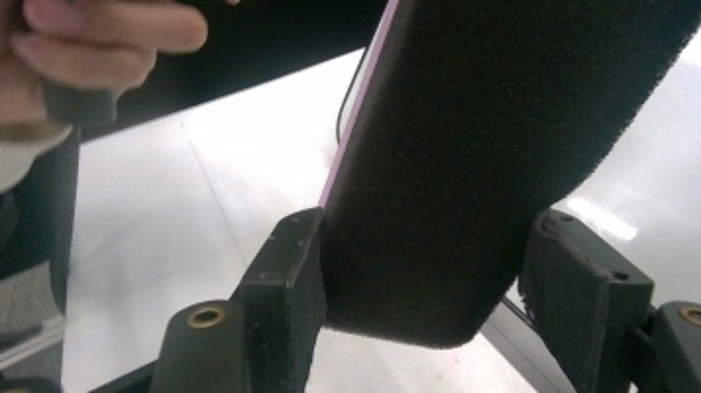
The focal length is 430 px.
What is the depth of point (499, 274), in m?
0.096
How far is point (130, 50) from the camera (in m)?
0.159
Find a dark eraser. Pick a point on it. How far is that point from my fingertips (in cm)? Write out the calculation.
Where the fingertips would meet: pixel (419, 240), depth ≈ 11.2 cm
Dark eraser: pixel (523, 63), depth ≈ 7.5 cm
Forward = object depth − fingertip depth = 7.5 − 11.2 = -3.7 cm
Right of the fingertips ≈ 1.5 cm
Down from the fingertips ≈ -3.3 cm
Distance = √(forward² + right² + down²) = √((-3.7)² + 1.5² + (-3.3)²) = 5.2 cm
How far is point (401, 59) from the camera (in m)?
0.075
